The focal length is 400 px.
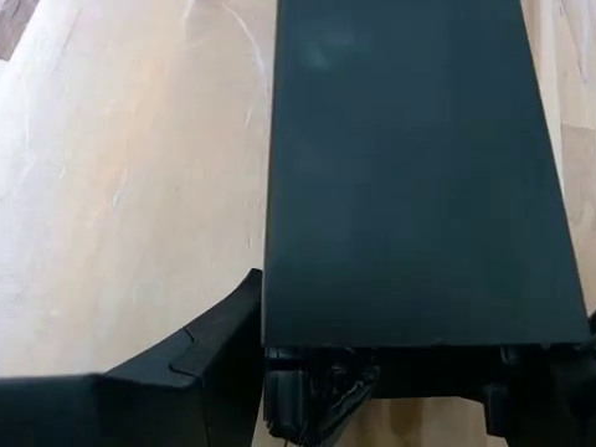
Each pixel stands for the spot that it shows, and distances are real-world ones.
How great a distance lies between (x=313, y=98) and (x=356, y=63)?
0.043 ft

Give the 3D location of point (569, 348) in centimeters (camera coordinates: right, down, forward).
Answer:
(4.6, 2.1, 6.3)

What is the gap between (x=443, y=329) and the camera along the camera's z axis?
0.07 meters

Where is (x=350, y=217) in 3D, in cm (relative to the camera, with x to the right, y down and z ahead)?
(1.0, -0.1, 7.3)

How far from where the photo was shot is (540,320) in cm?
6.4

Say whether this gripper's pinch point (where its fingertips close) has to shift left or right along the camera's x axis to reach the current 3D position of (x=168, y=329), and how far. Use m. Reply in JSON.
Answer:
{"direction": "left", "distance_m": 0.058}

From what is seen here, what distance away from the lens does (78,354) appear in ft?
0.39

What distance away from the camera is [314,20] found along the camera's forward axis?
9.1 cm

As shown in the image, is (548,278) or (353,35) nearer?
(548,278)

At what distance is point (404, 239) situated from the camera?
71 millimetres

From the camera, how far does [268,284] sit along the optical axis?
0.07 meters

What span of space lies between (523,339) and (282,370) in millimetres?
42

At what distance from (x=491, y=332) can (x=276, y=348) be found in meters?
0.04

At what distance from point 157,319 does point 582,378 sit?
108mm

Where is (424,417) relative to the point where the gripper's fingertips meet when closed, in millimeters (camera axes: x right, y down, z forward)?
(15, 34, 0)

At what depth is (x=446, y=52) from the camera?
0.09 metres

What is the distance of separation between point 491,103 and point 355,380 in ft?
0.21

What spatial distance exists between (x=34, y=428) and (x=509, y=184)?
0.08 m

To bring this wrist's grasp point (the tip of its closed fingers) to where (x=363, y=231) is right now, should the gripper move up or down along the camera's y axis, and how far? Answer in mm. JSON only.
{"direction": "up", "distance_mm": 19}

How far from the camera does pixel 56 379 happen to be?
3.7 cm

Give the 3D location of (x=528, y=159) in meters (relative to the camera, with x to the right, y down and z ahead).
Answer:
(0.045, -0.013, 0.075)

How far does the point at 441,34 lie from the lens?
0.286 feet

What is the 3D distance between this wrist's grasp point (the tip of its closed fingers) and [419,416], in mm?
36

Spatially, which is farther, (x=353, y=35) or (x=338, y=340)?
(x=353, y=35)
